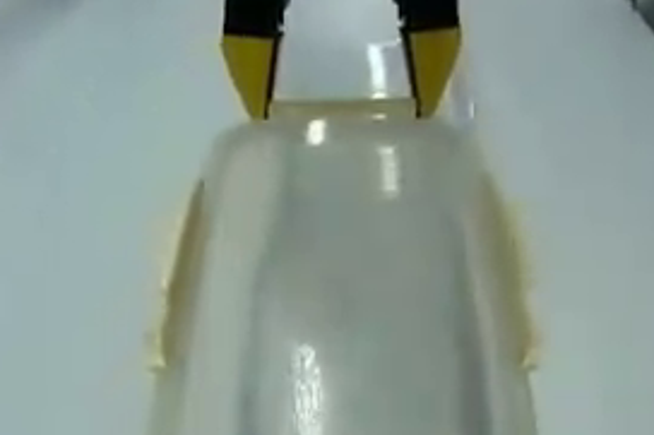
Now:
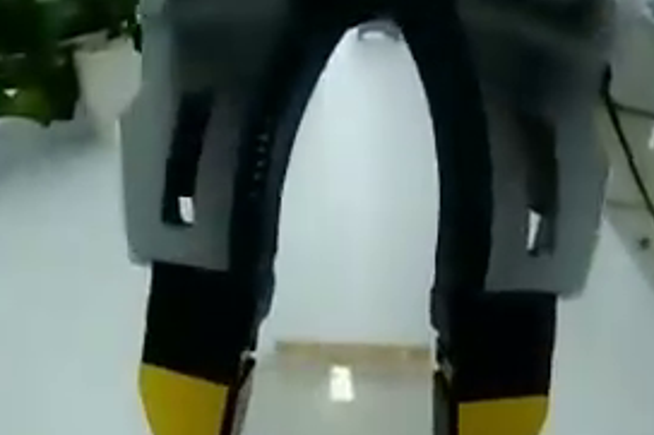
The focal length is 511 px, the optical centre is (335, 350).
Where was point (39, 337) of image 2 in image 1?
[155, 38]
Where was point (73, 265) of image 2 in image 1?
[168, 3]
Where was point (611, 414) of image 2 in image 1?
[570, 28]
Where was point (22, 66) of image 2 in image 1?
out of view
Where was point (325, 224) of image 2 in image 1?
out of view
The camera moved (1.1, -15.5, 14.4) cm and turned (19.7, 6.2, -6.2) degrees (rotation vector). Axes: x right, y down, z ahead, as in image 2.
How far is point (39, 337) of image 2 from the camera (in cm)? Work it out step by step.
In image 1: (155, 38)
Lens distortion: too large to triangulate
Depth ≈ 30.3 cm
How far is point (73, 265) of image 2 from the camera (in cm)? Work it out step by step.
In image 1: (168, 3)
Lens distortion: too large to triangulate
Depth ≈ 35.5 cm
